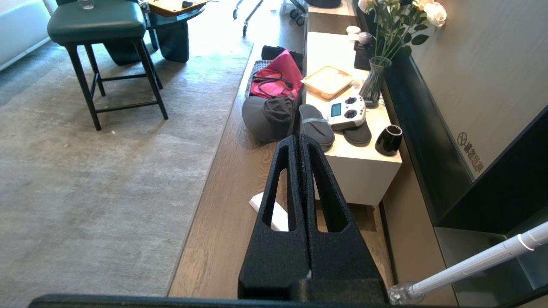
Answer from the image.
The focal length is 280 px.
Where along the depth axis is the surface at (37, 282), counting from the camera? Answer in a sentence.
The z-distance from the camera to the surface at (37, 282) is 1.07 metres.
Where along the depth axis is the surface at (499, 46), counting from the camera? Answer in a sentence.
The z-distance from the camera to the surface at (499, 46) is 0.74 metres.
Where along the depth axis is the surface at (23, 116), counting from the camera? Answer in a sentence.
The z-distance from the camera to the surface at (23, 116) is 1.72 metres.
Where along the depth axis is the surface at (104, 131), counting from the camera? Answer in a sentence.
The z-distance from the camera to the surface at (104, 131) is 1.66 metres.
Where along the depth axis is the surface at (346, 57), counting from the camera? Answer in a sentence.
The z-distance from the camera to the surface at (346, 57) is 1.63 metres.
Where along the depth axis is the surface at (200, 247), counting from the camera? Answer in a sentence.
The z-distance from the camera to the surface at (200, 247) is 1.20 metres.
